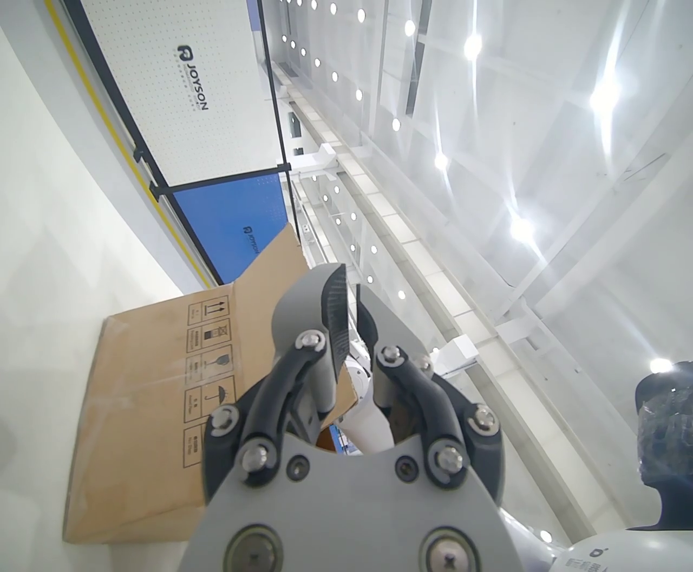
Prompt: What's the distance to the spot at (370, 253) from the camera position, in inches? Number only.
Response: 362.0

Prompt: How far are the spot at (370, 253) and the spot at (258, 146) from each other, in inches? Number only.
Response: 282.2

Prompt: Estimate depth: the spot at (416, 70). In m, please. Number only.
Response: 7.123

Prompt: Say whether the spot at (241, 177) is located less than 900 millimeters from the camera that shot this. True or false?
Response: False.

